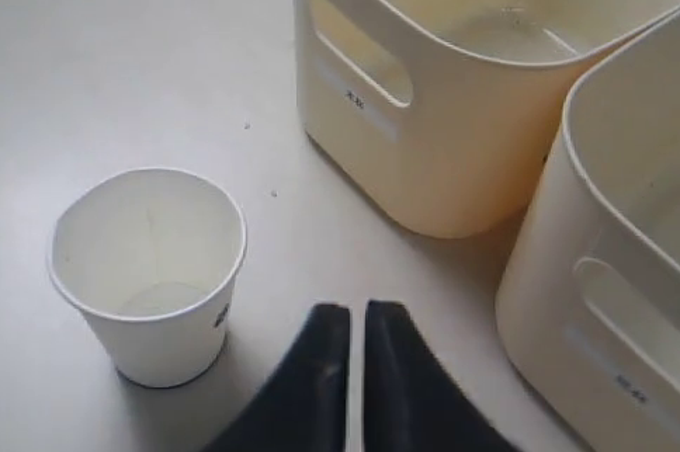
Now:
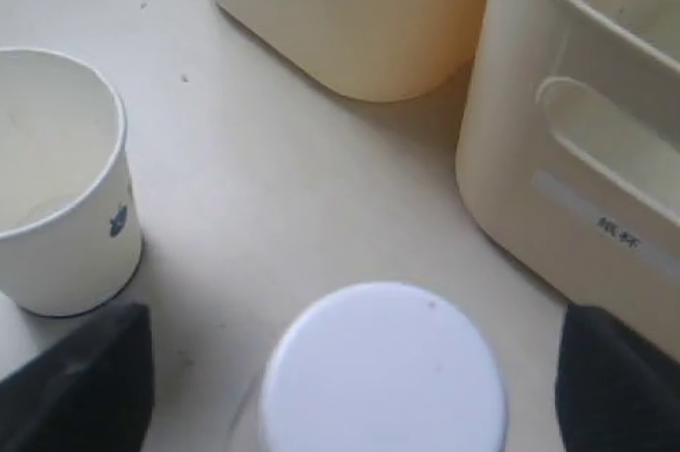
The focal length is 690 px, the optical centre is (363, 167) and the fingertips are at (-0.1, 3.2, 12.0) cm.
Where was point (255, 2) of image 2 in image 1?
[343, 140]
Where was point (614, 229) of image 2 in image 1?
[628, 386]
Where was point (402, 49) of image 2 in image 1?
[463, 200]
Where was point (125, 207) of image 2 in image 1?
[228, 304]
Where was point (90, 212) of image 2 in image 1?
[209, 307]
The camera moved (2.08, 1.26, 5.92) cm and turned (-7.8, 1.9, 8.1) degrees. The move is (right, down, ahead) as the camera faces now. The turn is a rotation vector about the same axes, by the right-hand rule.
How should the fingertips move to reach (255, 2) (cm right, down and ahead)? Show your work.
Same point in image 1: (343, 140)
Lens distortion: small
With the camera's turn undone = (343, 140) rotated by (7.8, -1.9, -8.1) degrees = (309, 50)
Shift in x = 309 - 255 = 54 px
Pixels from centre = 309 - 363 = -54 px
Depth = (focal length × move right - pixels from centre × move ahead) / shift = (690 × 2.08 - (-54) × 5.92) / 54 = (1435.2 - (-319.68)) / 54 = 1754.88 / 54 = 32.5 cm
Right of the camera = (x - centre x) × depth / focal length = (255 - 363) × 32.5 / 690 = -5.1 cm
Down from the camera = (y - centre y) × depth / focal length = (2 - 167) × 32.5 / 690 = -7.8 cm
From the fingertips = (right, down, depth) - fingertips = (-5.1, -7.8, 32.5) - (-0.1, 3.2, 12.0) = (-5.0, -11.0, 20.5) cm
If I closed now, would that point be between the fingertips? no
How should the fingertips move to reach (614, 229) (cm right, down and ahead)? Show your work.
Same point in image 1: (628, 386)
Lens distortion: small, but there's too little parallax to triangulate reliably
Estimated depth ≈ 22.3 cm
Right of the camera = (x - centre x) × depth / focal length = (614 - 363) × 22.3 / 690 = 8.1 cm
Down from the camera = (y - centre y) × depth / focal length = (229 - 167) × 22.3 / 690 = 2.0 cm
From the fingertips = (right, down, depth) - fingertips = (8.1, 2.0, 22.3) - (-0.1, 3.2, 12.0) = (8.2, -1.2, 10.3) cm
If I closed now, would that point be between the fingertips? no
